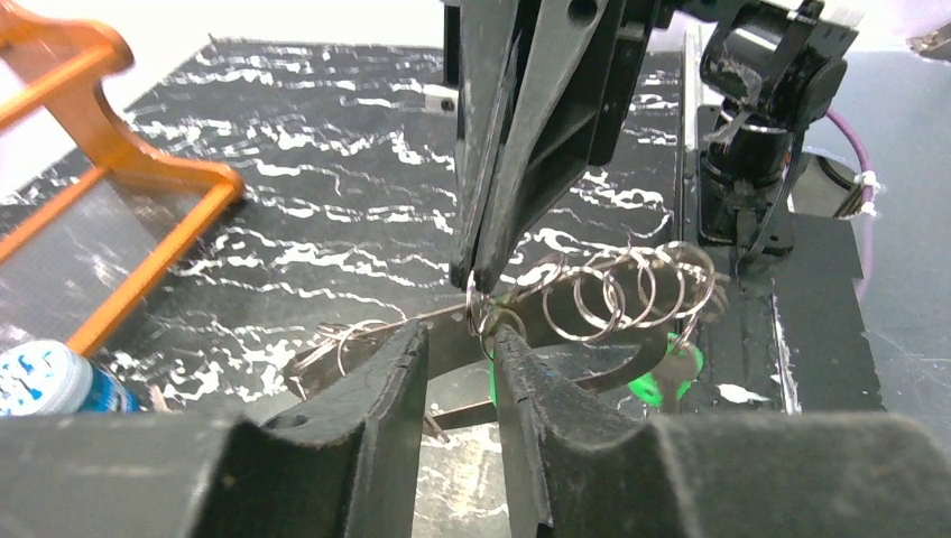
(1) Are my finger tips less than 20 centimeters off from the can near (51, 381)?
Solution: no
